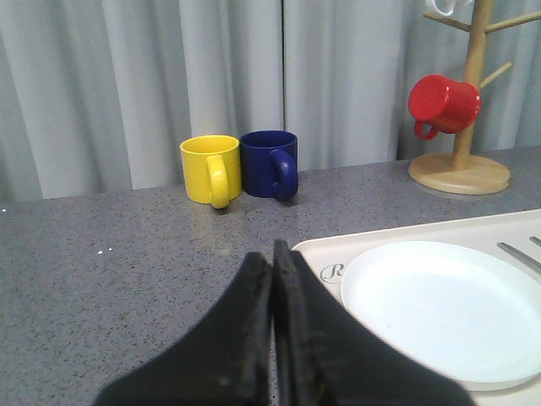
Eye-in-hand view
Operator: camera to the point at (x=521, y=134) distance pls
Roughly is fine. Don't use digits.
Robot: seven hundred eighty-five millimetres
Operator: Depth to the point at (x=58, y=19), please. Roughly is fine. Don't use digits.
Robot: five hundred ninety-six millimetres
Operator: does the point at (x=381, y=183) exceed 270 millimetres in distance from the camera
Answer yes or no.
Robot: yes
Operator: Which is the far one, the point at (x=474, y=341) or the point at (x=39, y=123)?
Robot: the point at (x=39, y=123)
Operator: From where this photo was taken, how far away is the point at (x=479, y=263)? Roughly is fine. Don't use digits.
Robot: four hundred twenty-eight millimetres
Operator: the camera and the point at (x=128, y=354) less than 160 millimetres apart? Answer yes or no.
Robot: no
Operator: Find the distance between the point at (x=521, y=134) and the point at (x=39, y=123). Roughly is fine. Don't use digits.
Robot: eight hundred twenty-nine millimetres
